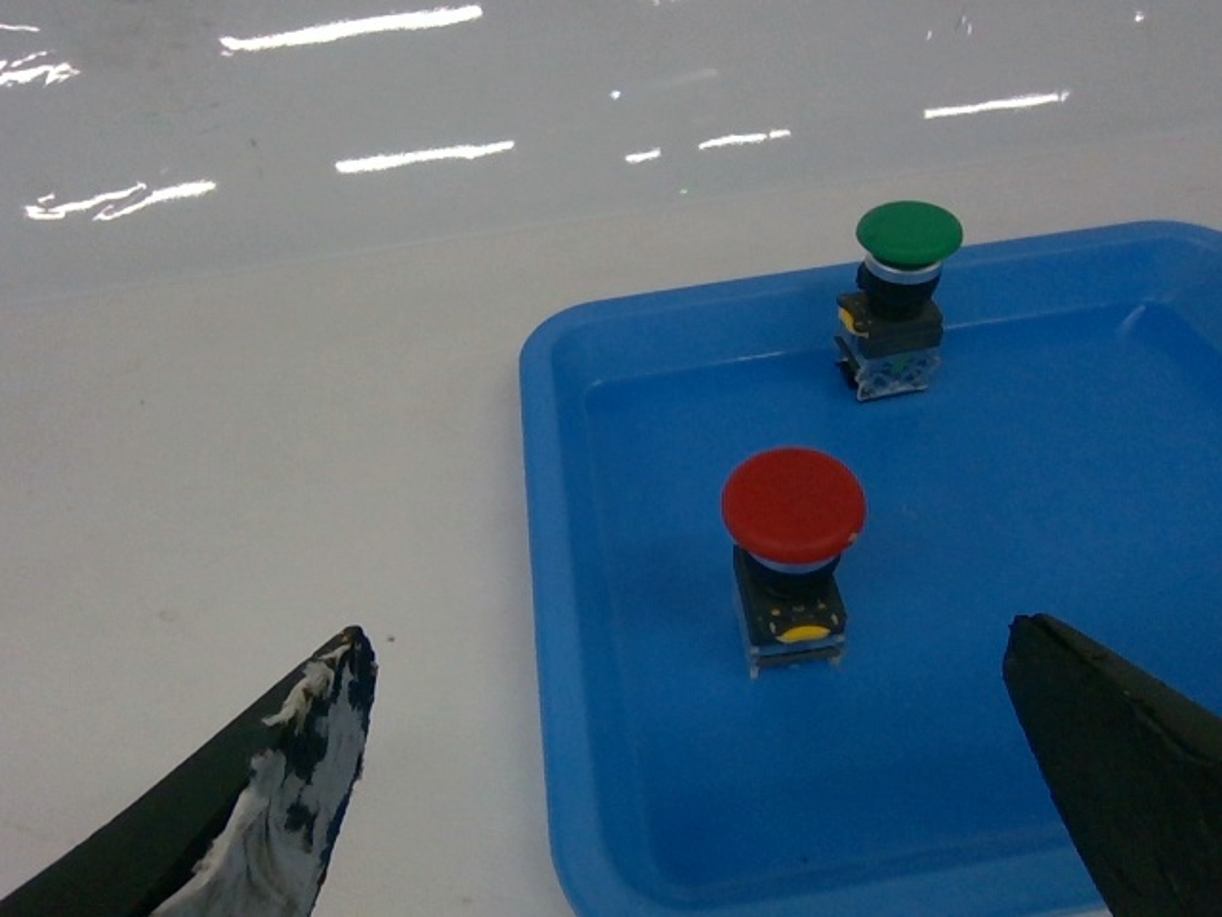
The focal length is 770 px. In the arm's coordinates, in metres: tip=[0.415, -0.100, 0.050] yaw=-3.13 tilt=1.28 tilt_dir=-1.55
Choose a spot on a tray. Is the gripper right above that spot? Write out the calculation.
Tray: pixel (573, 631)
Where the gripper would land: below the image
Gap right in the image ≈ -0.030 m
Gap up in the image ≈ 0.074 m
Image right, in the arm's axes = (cos(yaw), sin(yaw)) = (cos(-3.13), sin(-3.13)) = (-1.000, -0.012)
Image up, in the arm's axes = (-sin(yaw), cos(yaw)) = (0.012, -1.000)
Move = gap right × image right + gap up × image up = -0.030 × (-1.000, -0.012) + 0.074 × (0.012, -1.000) = (0.031, -0.074) m
New position = tip + move = (0.415, -0.100) + (0.031, -0.074) = (0.446, -0.174) m
Length of the move = √(0.031² + (-0.074)²) = 0.080 m
Lined up (within 0.02 m)? 0.080 ≥ 0.02, so no
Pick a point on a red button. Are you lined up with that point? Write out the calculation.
Red button: pixel (795, 511)
Where the gripper would land: below the image
Gap right in the image ≈ 0.034 m
Gap up in the image ≈ 0.080 m
Image right, in the arm's axes = (cos(yaw), sin(yaw)) = (cos(-3.13), sin(-3.13)) = (-1.000, -0.012)
Image up, in the arm's axes = (-sin(yaw), cos(yaw)) = (0.012, -1.000)
Move = gap right × image right + gap up × image up = 0.034 × (-1.000, -0.012) + 0.080 × (0.012, -1.000) = (-0.033, -0.080) m
New position = tip + move = (0.415, -0.100) + (-0.033, -0.080) = (0.382, -0.180) m
Length of the move = √((-0.033)² + (-0.080)²) = 0.087 m
Lined up (within 0.02 m)? 0.087 ≥ 0.02, so no
